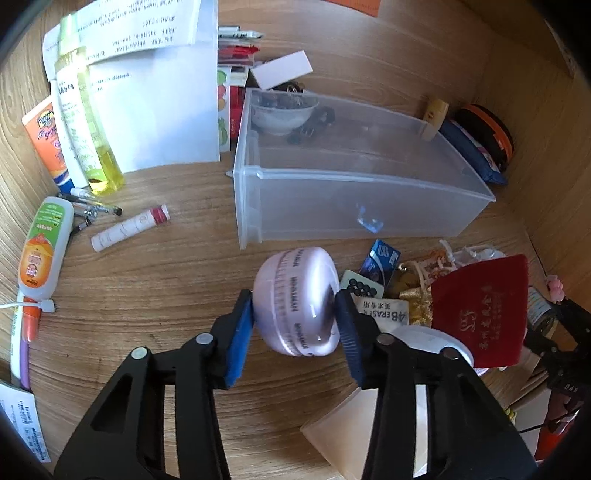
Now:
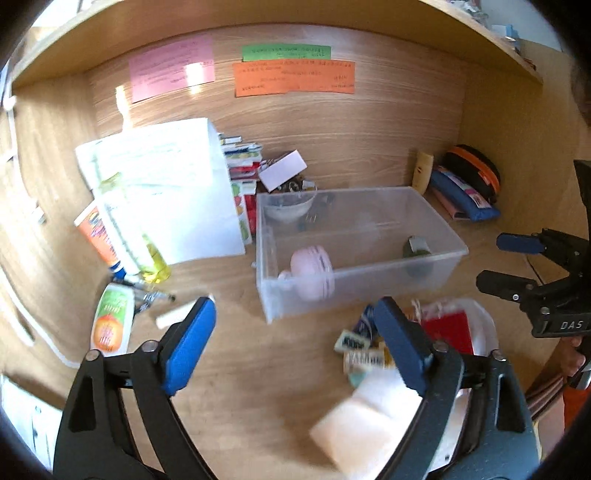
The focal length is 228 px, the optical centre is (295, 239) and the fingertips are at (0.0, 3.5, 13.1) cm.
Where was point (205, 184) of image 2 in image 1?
[185, 42]
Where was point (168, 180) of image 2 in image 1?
[138, 45]
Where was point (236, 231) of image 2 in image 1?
[214, 129]
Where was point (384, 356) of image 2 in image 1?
[409, 310]
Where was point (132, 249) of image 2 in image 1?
[79, 145]
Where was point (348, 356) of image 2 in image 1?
[361, 303]
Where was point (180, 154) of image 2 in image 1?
[160, 9]
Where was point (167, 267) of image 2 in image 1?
[121, 175]
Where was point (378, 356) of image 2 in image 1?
[401, 310]
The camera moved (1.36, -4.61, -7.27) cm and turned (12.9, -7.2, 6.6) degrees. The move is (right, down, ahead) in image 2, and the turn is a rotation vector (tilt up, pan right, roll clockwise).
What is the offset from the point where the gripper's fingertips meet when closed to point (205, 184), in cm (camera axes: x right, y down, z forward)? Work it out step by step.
In image 1: (185, 42)
Lens distortion: too large to triangulate
Estimated depth ~ 20.7 cm
Right of the camera ~ -8.8 cm
Down from the camera ~ -5.4 cm
From the fingertips = (right, down, depth) - fingertips = (-8.8, -5.4, 20.7) - (0.0, 3.5, 13.1) = (-8.8, -8.9, 7.6) cm
Would closing now pinch that exact spot? no
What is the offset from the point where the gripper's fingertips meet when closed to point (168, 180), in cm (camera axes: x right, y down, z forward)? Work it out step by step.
In image 1: (138, 45)
Lens distortion: too large to triangulate
Estimated depth ~ 20.7 cm
Right of the camera ~ -13.3 cm
Down from the camera ~ -6.3 cm
From the fingertips = (right, down, depth) - fingertips = (-13.3, -6.3, 20.7) - (0.0, 3.5, 13.1) = (-13.3, -9.8, 7.6) cm
Would closing now pinch that exact spot? no
